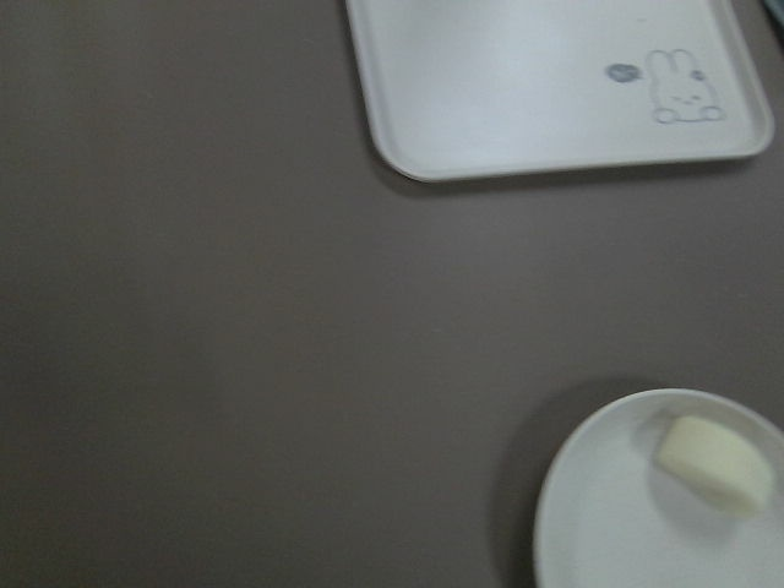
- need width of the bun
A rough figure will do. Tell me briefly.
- About 44 mm across.
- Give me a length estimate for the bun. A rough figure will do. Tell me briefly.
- Estimated 71 mm.
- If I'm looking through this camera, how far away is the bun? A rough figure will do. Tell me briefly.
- It's roughly 341 mm from the lens.
